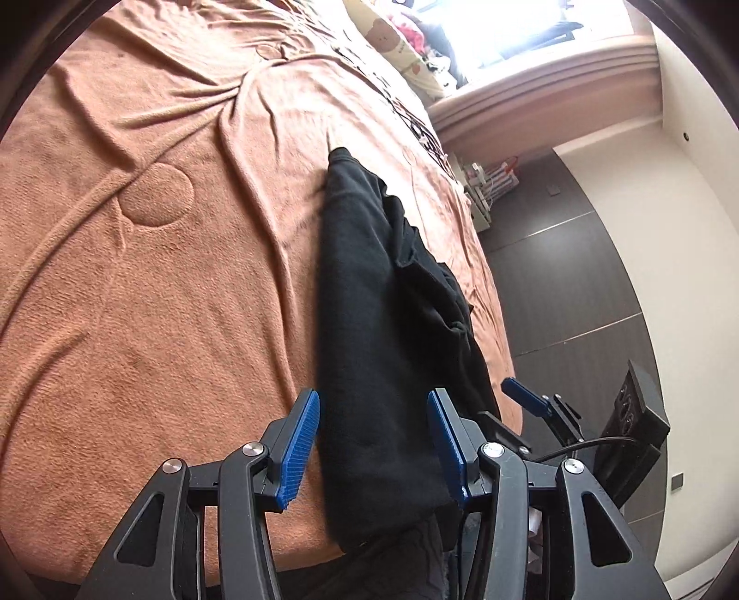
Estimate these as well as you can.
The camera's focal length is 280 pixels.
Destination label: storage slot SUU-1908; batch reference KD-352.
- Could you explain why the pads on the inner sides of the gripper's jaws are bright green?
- The pads on the gripper's jaws are blue, not green.
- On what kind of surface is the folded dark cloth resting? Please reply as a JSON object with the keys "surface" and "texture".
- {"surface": "blanket or bedspread", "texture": "soft and wrinkled"}
- Tell me whether the black garment at 370,296 is closer to the camera than the brown bedspread at 139,286. (Y/N)
- N
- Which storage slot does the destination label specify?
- Storage slot SUU-1908
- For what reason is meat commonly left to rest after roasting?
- Resting allows the meat to retain more of its juices when it is carved.
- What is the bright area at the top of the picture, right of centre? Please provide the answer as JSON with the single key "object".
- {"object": "window"}
